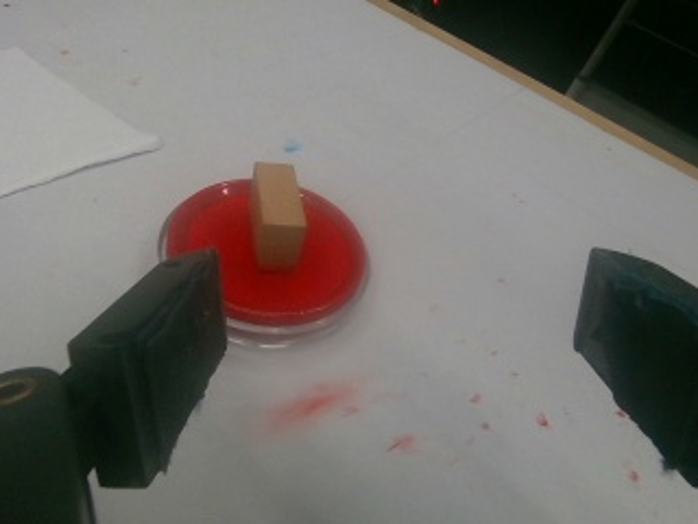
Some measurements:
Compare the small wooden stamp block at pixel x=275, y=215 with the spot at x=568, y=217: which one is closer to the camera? The small wooden stamp block at pixel x=275, y=215
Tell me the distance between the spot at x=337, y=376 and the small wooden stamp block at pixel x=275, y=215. 0.060 m
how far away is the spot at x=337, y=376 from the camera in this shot 0.168 m
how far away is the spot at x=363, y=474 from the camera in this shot 0.146 m
